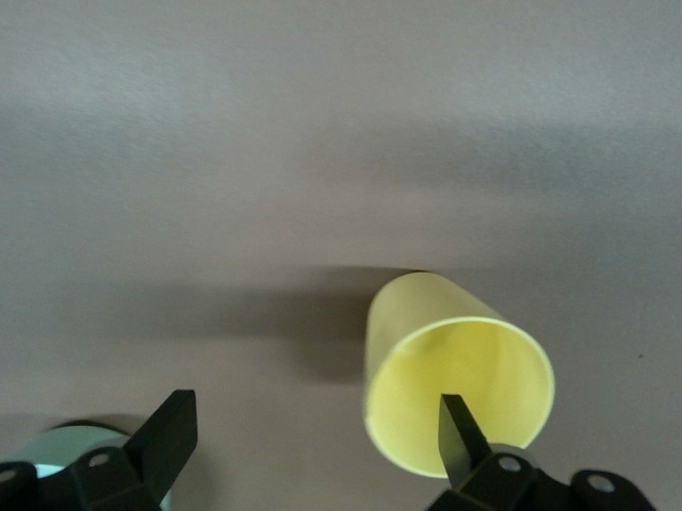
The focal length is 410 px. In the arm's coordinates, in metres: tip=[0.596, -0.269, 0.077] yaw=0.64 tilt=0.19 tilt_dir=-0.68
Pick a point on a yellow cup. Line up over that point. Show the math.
Yellow cup: pixel (437, 341)
Going straight down, the gripper lands at: (319, 332)
Gap right in the image: about 0.067 m
Gap up in the image: about -0.005 m
Image right, in the arm's axes = (cos(yaw), sin(yaw)) = (cos(0.64), sin(0.64)) = (0.802, 0.597)
Image up, in the arm's axes = (-sin(yaw), cos(yaw)) = (-0.597, 0.802)
Move = gap right * image right + gap up * image up = 0.067 * (0.802, 0.597) + (-0.005) * (-0.597, 0.802) = (0.057, 0.036) m
Target = tip + move = (0.596, -0.269) + (0.057, 0.036) = (0.653, -0.233) m
Length of the move = sqrt(0.057^2 + 0.036^2) = 0.067 m
Lined up already (within 0.02 m)? 0.067 >= 0.02, so no
